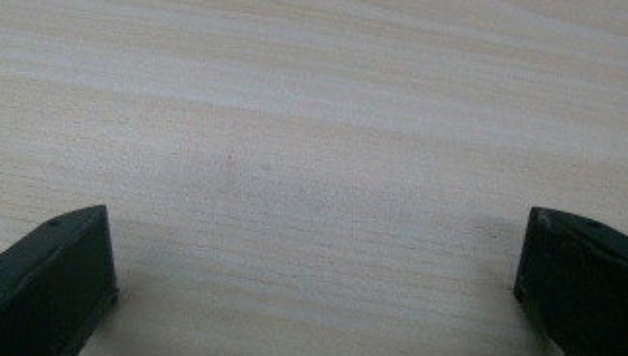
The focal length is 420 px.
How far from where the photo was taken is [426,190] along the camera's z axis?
0.381 feet

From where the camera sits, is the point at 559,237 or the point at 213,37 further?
the point at 213,37

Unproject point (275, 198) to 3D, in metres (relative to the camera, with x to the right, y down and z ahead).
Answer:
(-0.010, 0.005, 0.111)

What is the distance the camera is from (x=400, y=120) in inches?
4.97

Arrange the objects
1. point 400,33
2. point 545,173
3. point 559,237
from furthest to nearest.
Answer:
point 400,33
point 545,173
point 559,237

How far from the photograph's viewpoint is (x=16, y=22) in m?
0.133

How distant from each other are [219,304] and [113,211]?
3.8cm

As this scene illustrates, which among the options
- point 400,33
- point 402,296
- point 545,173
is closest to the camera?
point 402,296

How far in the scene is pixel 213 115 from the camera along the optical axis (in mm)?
121

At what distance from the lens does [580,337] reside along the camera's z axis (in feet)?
0.253

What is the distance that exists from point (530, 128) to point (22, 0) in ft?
0.557

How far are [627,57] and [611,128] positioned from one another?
0.031m

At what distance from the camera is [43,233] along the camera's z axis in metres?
0.066

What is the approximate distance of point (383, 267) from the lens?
0.105 metres

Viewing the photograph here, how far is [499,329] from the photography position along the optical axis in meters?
0.101

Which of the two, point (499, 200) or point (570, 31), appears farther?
point (570, 31)

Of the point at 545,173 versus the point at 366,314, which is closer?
the point at 366,314

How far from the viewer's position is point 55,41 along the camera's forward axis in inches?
5.11

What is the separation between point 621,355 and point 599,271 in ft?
0.043

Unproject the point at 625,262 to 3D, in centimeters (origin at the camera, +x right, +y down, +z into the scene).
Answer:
(4.8, 1.3, 6.9)

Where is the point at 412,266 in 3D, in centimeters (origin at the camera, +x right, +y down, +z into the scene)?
(2.4, 2.2, 10.6)

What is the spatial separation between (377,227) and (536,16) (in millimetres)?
99
